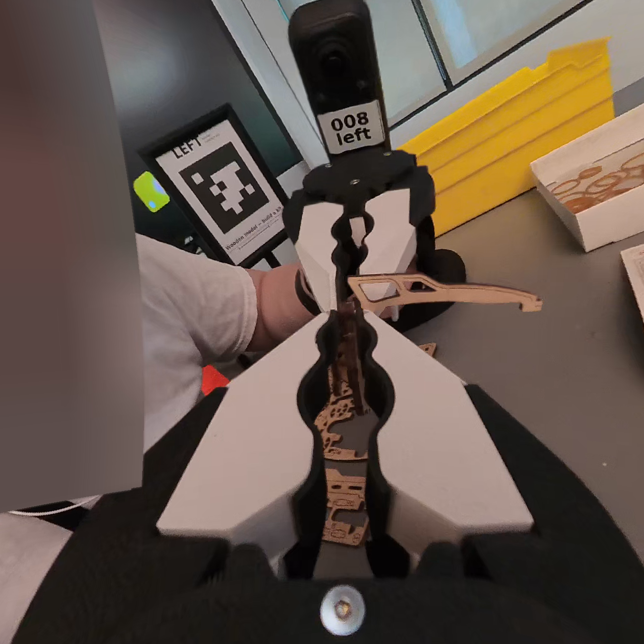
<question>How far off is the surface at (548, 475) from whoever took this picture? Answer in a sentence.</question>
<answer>In camera coordinates, the surface at (548, 475) has a depth of 2.7 in.</answer>
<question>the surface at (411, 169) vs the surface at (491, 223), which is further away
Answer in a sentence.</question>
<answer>Comparing how far the surface at (411, 169) and the surface at (491, 223) are from the camera, the farther is the surface at (491, 223).</answer>
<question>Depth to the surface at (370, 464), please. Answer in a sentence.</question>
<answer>Along the camera's viewing axis, the surface at (370, 464) is 2.9 in out.</answer>
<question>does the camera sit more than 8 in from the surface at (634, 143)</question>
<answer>yes</answer>
